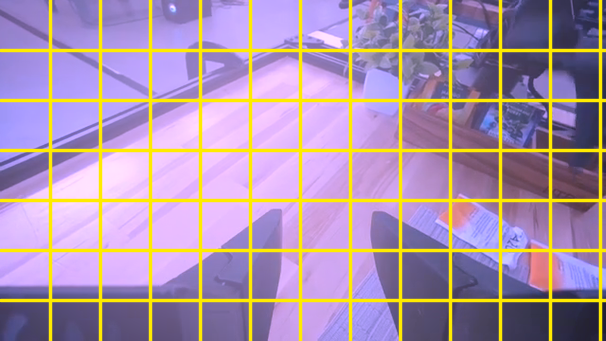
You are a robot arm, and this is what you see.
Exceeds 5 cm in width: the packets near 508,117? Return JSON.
{"answer": true}

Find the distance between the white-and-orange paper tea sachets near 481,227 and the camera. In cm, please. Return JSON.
{"answer_cm": 32}

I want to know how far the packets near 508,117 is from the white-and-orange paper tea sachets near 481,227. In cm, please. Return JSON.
{"answer_cm": 16}

